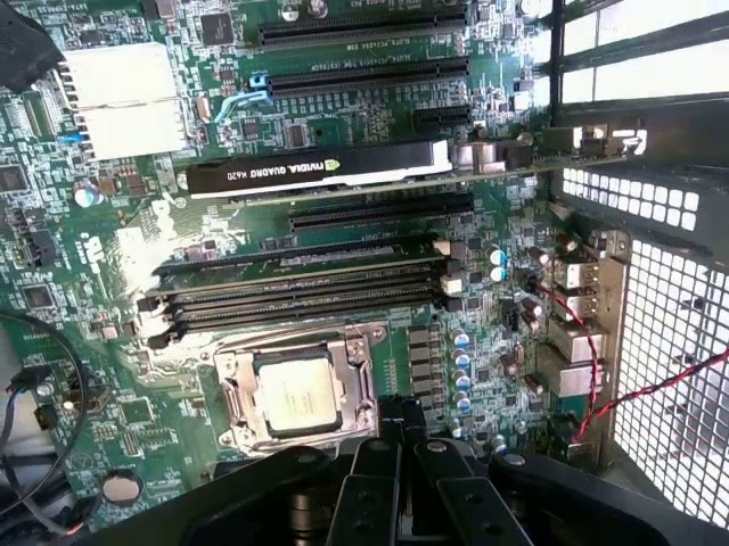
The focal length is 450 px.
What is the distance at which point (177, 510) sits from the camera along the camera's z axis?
0.080 meters

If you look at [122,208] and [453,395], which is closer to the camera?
[122,208]

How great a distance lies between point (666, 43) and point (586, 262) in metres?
0.111

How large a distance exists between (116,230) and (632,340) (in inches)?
9.98

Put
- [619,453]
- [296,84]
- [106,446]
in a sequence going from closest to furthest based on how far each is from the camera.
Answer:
[296,84]
[619,453]
[106,446]

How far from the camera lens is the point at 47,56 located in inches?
5.83

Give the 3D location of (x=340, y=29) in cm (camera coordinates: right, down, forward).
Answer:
(-1.0, -10.5, 18.8)

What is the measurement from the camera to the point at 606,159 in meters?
0.152

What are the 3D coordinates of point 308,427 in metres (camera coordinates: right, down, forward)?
(-0.032, 0.085, 0.255)

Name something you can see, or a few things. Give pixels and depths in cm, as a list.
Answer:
- cpu [299,394]: 24.7 cm

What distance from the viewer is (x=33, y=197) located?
0.209 metres

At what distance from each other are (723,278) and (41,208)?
286 mm

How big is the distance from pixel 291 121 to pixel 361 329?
11.2 cm

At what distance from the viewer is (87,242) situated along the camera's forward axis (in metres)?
0.218

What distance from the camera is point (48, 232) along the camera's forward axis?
21.5 centimetres

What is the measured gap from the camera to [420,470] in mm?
100

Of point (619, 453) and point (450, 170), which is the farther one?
point (619, 453)

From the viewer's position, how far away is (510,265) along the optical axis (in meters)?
0.241
